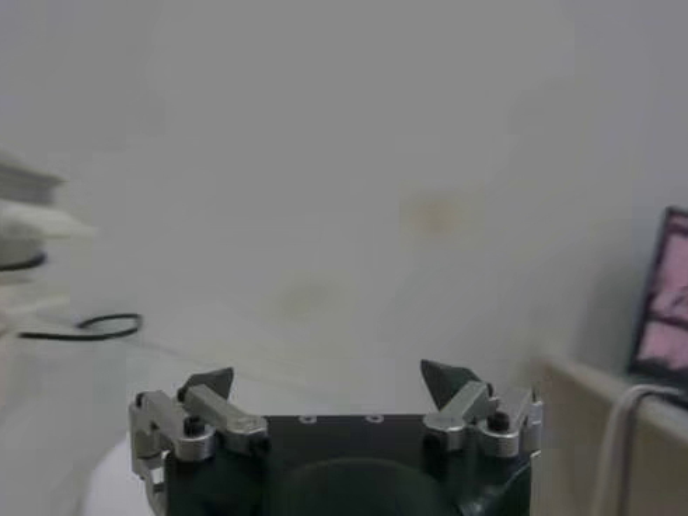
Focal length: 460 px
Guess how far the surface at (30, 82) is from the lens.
approximately 66.6 centimetres
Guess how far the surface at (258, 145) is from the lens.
approximately 69.7 centimetres
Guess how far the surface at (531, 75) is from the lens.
approximately 73.6 centimetres
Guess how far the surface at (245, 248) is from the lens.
approximately 70.4 centimetres
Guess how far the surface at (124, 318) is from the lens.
approximately 68.3 centimetres
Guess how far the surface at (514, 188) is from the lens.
approximately 74.8 centimetres
